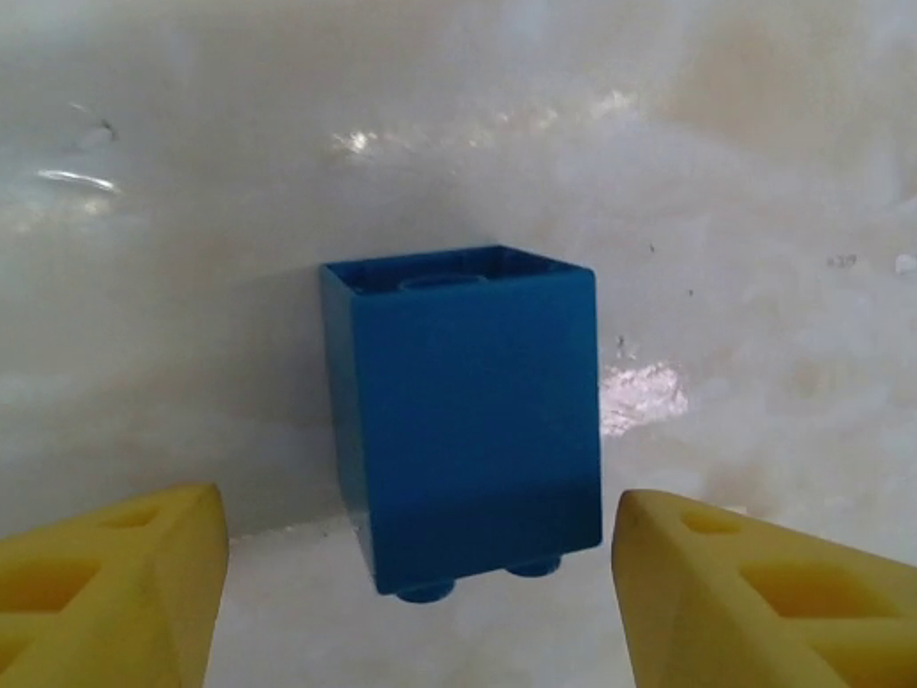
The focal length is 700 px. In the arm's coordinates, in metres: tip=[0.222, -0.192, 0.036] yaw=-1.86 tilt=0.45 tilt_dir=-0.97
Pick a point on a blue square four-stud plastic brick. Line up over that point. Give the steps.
Blue square four-stud plastic brick: pixel (459, 349)
Where the gripper would land: (420, 522)
Offset right in the picture ~ 0.002 m
Offset up in the picture ~ 0.026 m
Picture right, in the arm's axes = (cos(yaw), sin(yaw)) = (cos(-1.86), sin(-1.86)) = (-0.285, -0.958)
Picture up, in the arm's axes = (-sin(yaw), cos(yaw)) = (0.958, -0.285)
Move = offset right * picture right + offset up * picture up = 0.002 * (-0.285, -0.958) + 0.026 * (0.958, -0.285) = (0.024, -0.009) m
New position = tip + move = (0.222, -0.192) + (0.024, -0.009) = (0.246, -0.201) m
Distance to move = sqrt(0.024**2 + (-0.009)**2) = 0.026 m
Lined up before moving (within 0.02 m)? 0.026 >= 0.02, so no
